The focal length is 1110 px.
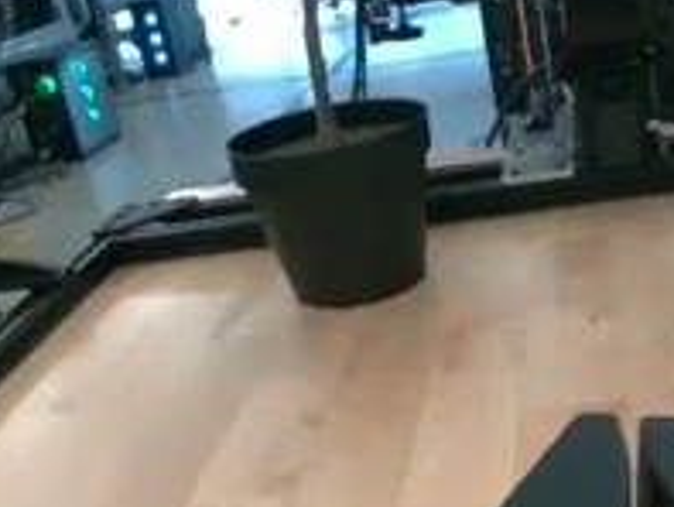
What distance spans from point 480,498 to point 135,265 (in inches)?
17.24

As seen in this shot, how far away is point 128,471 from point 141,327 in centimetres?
18.1

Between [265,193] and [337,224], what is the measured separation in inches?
1.75

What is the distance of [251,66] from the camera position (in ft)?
17.977

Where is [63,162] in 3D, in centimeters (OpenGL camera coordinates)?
(-109.5, 37.0, -482.7)

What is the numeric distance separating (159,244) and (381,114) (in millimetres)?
203

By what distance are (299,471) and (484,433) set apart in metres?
0.082

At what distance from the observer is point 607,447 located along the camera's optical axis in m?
0.095

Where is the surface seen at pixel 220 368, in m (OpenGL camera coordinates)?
(-0.060, -0.062, -0.614)

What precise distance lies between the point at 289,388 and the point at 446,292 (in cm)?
12.3

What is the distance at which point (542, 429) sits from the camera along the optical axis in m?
0.471

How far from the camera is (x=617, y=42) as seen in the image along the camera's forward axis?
0.710 m

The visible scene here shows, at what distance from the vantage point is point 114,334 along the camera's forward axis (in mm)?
694

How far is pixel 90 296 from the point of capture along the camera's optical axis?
77.4 centimetres

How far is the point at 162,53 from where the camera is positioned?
5.543 m

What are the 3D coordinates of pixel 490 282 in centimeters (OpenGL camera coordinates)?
(9.1, -1.7, -64.2)

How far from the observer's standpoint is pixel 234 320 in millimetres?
676

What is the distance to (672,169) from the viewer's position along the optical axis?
0.716 m
